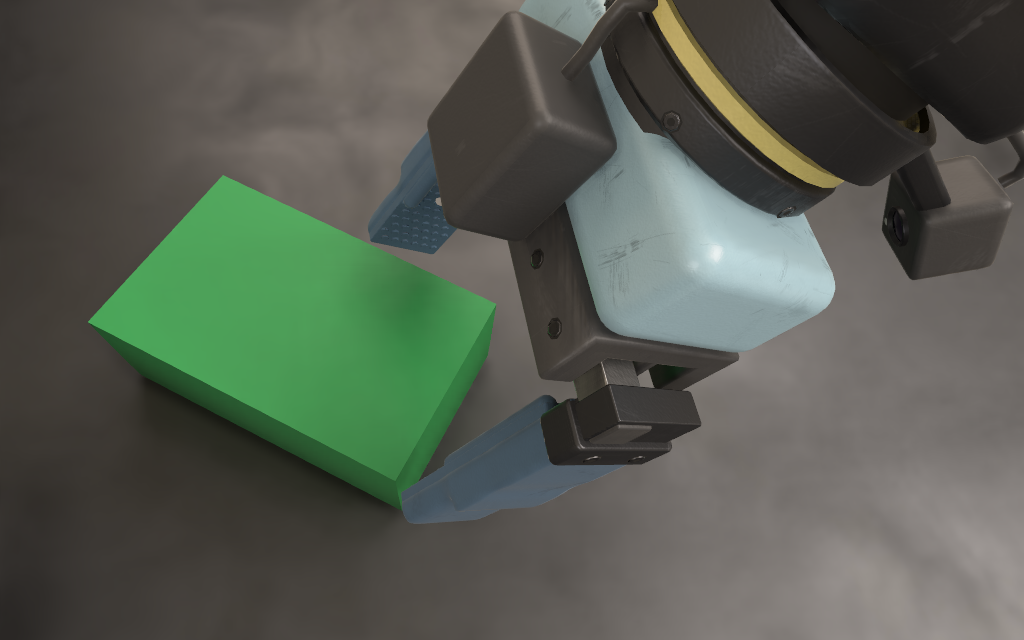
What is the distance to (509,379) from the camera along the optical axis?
308mm

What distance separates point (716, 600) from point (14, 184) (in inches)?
14.96

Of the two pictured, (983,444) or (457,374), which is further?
(983,444)

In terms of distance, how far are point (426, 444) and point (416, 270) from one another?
0.070 m

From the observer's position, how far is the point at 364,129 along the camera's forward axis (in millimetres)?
367

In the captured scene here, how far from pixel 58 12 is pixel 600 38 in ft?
1.316

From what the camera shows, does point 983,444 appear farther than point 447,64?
No

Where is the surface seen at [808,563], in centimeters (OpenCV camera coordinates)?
(12.6, 10.3, 28.3)

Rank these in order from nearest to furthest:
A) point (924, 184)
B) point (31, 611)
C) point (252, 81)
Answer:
point (924, 184)
point (31, 611)
point (252, 81)

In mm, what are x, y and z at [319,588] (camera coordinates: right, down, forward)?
(-75, 104, 259)

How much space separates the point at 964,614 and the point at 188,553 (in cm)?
31.9

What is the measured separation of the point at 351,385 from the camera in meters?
0.246

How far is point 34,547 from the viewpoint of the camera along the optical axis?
255mm

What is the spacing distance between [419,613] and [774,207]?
0.206m

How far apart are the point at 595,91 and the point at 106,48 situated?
359 mm

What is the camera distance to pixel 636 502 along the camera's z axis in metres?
0.287

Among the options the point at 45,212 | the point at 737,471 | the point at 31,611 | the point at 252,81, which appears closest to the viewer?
the point at 31,611

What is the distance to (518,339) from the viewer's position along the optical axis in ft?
1.042

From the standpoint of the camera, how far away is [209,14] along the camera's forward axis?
396 millimetres

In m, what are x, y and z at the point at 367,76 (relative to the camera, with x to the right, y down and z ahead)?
(-0.084, -0.141, 0.386)

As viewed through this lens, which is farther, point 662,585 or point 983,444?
point 983,444

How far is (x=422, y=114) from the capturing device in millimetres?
377

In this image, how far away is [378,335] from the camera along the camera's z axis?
256 millimetres
